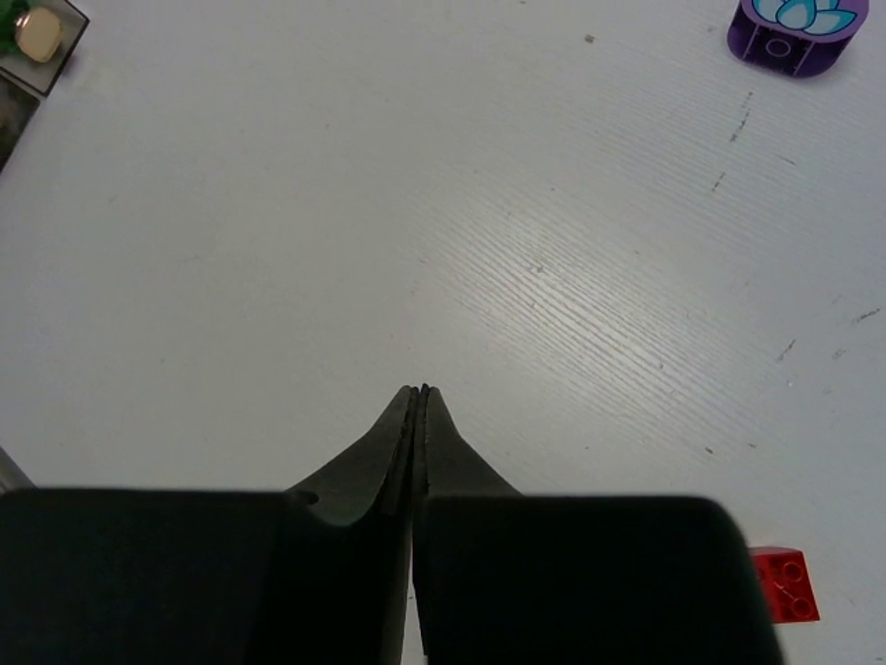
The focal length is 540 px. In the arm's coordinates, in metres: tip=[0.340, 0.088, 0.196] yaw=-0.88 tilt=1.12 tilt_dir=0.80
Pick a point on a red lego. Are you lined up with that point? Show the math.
Red lego: at (782, 571)
Where the gripper would land if it went straight down: (503, 432)
Gap right in the picture ~ 0.139 m
Gap up in the picture ~ -0.069 m
Picture right, in the arm's axes = (cos(yaw), sin(yaw)) = (cos(-0.88), sin(-0.88)) = (0.637, -0.771)
Picture up, in the arm's axes = (-sin(yaw), cos(yaw)) = (0.771, 0.637)
Move = gap right * picture right + gap up * picture up = 0.139 * (0.637, -0.771) + (-0.069) * (0.771, 0.637) = (0.035, -0.151) m
Target = tip + move = (0.340, 0.088) + (0.035, -0.151) = (0.375, -0.063) m
Distance to move = sqrt(0.035**2 + (-0.151)**2) = 0.155 m
Lined up (within 0.02 m)? 0.155 >= 0.02, so no
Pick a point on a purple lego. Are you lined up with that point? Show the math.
Purple lego: at (795, 38)
Where the gripper would land if it went straight down: (503, 432)
Gap right in the picture ~ 0.170 m
Gap up in the picture ~ 0.211 m
Picture right, in the arm's axes = (cos(yaw), sin(yaw)) = (cos(-0.88), sin(-0.88)) = (0.637, -0.771)
Picture up, in the arm's axes = (-sin(yaw), cos(yaw)) = (0.771, 0.637)
Move = gap right * picture right + gap up * picture up = 0.170 * (0.637, -0.771) + 0.211 * (0.771, 0.637) = (0.271, 0.003) m
Target = tip + move = (0.340, 0.088) + (0.271, 0.003) = (0.611, 0.091) m
Distance to move = sqrt(0.271**2 + 0.003**2) = 0.271 m
Lined up (within 0.02 m)? 0.271 >= 0.02, so no
